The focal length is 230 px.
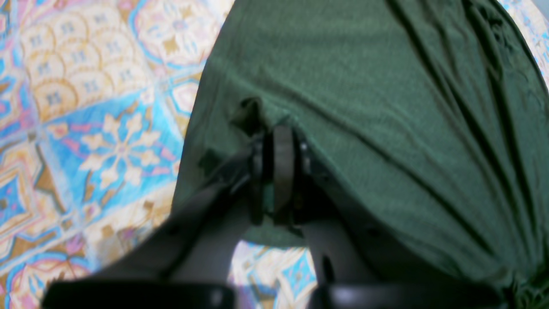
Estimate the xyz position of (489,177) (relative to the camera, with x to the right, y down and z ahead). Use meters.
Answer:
(0.297, 0.029, 0.325)

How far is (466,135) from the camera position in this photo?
0.329 meters

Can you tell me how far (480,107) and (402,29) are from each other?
16.6cm

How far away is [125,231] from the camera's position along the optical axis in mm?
188

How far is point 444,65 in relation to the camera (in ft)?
1.124

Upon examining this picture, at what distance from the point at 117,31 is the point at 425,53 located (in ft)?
1.269

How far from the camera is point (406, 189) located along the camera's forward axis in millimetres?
276

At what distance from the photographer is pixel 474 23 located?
15.21 inches

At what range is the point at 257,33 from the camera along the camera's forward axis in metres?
0.262

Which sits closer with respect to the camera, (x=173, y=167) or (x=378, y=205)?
(x=173, y=167)

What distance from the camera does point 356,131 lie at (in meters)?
0.276

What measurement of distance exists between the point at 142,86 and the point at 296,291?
9.54 inches

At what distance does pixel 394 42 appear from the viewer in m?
0.327

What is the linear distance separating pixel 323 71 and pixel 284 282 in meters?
0.235

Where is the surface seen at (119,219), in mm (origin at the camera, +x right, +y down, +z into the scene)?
(-130, 51, 188)

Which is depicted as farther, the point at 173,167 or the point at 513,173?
the point at 513,173

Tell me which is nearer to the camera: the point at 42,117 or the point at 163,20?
the point at 42,117

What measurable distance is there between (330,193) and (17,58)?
0.919 feet

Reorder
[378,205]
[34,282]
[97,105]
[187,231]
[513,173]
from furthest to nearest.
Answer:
[513,173], [378,205], [97,105], [34,282], [187,231]

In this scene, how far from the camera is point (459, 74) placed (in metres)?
0.347

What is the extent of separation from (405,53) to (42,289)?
0.456 m

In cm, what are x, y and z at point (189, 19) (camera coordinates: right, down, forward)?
(-9.3, -14.4, 24.1)

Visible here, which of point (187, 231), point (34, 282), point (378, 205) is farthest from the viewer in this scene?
point (378, 205)
